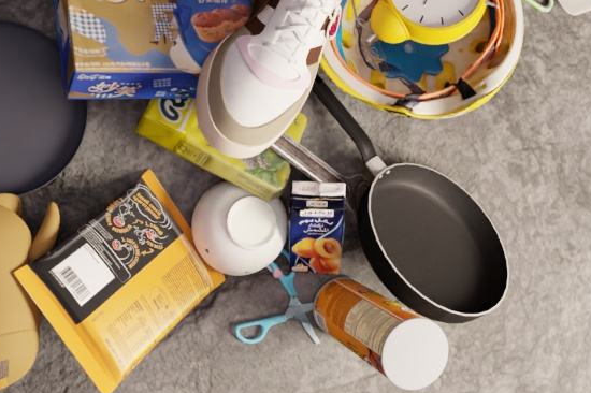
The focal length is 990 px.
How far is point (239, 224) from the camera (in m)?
1.106
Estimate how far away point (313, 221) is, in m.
1.114
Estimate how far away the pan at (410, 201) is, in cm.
116.5
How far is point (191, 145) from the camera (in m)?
1.097
